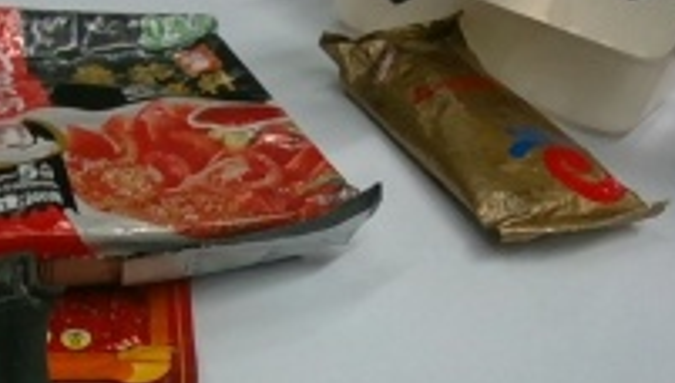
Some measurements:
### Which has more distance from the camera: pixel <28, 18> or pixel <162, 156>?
pixel <28, 18>

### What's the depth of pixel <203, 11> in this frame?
0.490 m

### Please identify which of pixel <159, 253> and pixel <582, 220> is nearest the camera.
pixel <159, 253>

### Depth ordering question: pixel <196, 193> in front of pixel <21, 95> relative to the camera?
yes

